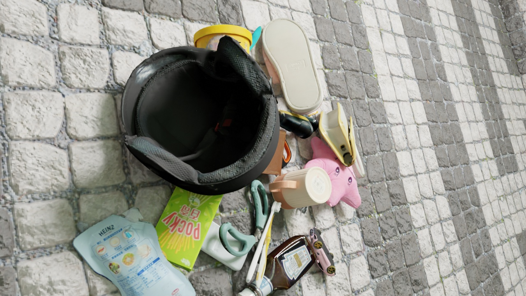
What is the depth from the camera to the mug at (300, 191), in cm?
80.8
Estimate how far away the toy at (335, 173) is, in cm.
90.8
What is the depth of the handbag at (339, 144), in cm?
93.4
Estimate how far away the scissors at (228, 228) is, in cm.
74.2
